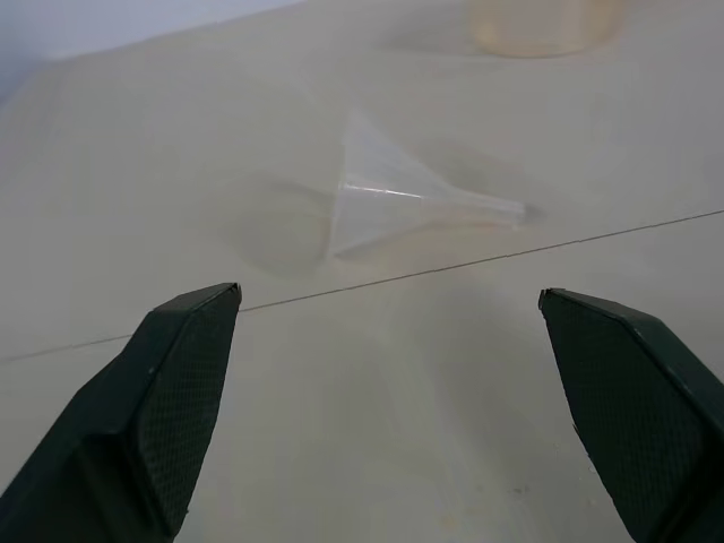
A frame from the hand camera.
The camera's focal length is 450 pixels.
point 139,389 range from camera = 5.9 cm.
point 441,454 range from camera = 12.0 cm.
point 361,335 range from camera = 16.2 cm.
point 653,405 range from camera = 6.5 cm.
